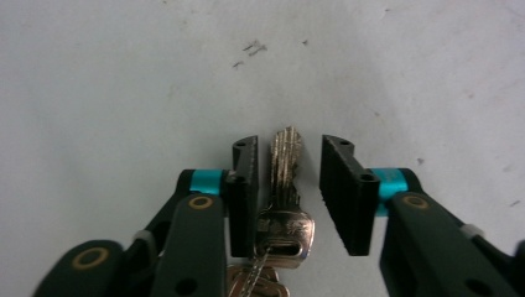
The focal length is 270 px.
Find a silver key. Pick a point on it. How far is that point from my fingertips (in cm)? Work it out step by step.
Where the fingertips would meet: pixel (283, 163), depth ≈ 11.2 cm
Silver key: pixel (285, 224), depth ≈ 10.2 cm
Forward = object depth - fingertip depth = 10.2 - 11.2 = -1.0 cm
Right of the fingertips ≈ 0.0 cm
Down from the fingertips ≈ 2.3 cm
Total distance = √(forward² + right² + down²) = √((-1.0)² + 0.0² + 2.3²) = 2.5 cm
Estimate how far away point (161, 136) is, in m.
0.110
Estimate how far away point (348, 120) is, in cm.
11.2
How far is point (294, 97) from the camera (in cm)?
11.2
